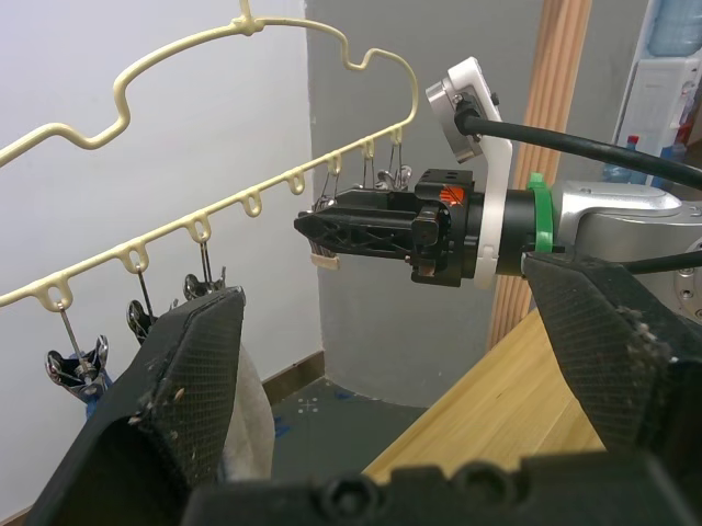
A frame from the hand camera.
- camera depth of the spot at pixel (x=307, y=220): 8.8 inches.
- the spot at pixel (x=582, y=216) depth: 7.5 inches.
- 3D dist the spot at pixel (x=185, y=382) to the spot at pixel (x=307, y=220): 6.2 inches.
- the spot at pixel (x=199, y=326) observed depth: 3.1 inches.
- camera distance difference the spot at pixel (x=207, y=316) vs the spot at pixel (x=137, y=439): 0.9 inches.
- viewer distance to the spot at pixel (x=185, y=382): 2.8 inches.
- the spot at pixel (x=648, y=293) depth estimate: 2.9 inches.
